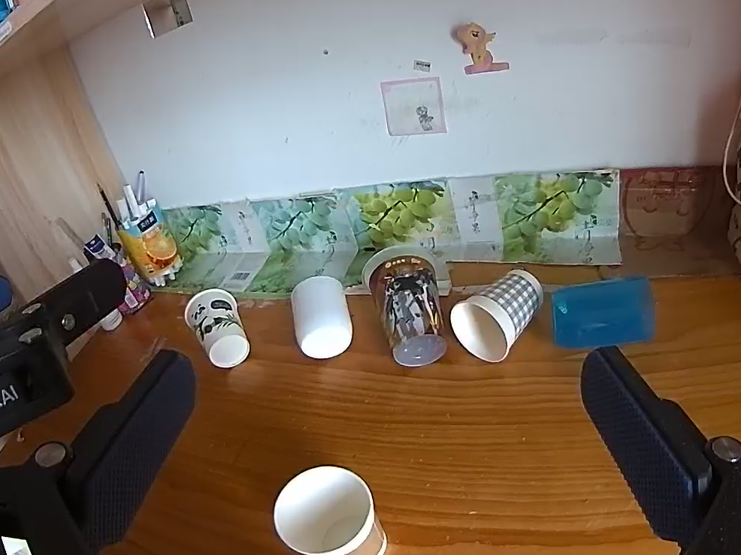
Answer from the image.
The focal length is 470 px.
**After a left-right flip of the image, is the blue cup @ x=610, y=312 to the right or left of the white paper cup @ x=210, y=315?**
Left.

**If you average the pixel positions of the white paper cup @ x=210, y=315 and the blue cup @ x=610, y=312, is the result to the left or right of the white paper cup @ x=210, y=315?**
Right.

